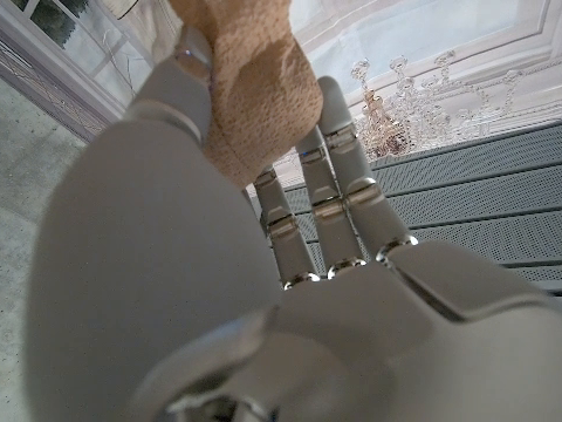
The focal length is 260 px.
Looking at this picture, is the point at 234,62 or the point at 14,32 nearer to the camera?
the point at 234,62

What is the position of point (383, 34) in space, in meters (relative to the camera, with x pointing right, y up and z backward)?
(0.134, 0.213, -0.355)

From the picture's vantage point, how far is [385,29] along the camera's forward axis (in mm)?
349

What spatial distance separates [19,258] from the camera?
24.59 inches

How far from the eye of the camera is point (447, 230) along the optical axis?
44.09 inches

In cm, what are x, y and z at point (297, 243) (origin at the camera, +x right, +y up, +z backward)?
(0.9, -1.6, -13.6)

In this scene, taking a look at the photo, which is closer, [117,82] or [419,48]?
[419,48]

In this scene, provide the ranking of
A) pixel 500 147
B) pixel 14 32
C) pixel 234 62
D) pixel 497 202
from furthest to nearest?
pixel 500 147 > pixel 497 202 > pixel 14 32 > pixel 234 62

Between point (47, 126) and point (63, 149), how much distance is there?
67mm

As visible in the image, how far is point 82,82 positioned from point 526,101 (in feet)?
2.736

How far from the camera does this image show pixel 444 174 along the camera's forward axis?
4.168 ft

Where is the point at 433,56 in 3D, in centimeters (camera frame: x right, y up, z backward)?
(20.9, 19.4, -37.3)

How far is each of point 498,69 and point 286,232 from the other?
422 mm

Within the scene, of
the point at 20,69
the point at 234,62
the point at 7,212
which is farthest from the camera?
the point at 7,212

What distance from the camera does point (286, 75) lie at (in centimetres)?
10.7

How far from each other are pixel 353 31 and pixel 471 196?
108.8 cm

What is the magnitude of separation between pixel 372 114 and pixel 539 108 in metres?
0.232

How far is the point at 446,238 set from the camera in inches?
43.42

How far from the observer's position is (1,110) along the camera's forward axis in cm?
64.1

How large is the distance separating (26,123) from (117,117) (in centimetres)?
28.7

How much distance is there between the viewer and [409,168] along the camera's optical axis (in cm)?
138.2

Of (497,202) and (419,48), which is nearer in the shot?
(419,48)

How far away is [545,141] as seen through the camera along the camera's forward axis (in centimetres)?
113.9
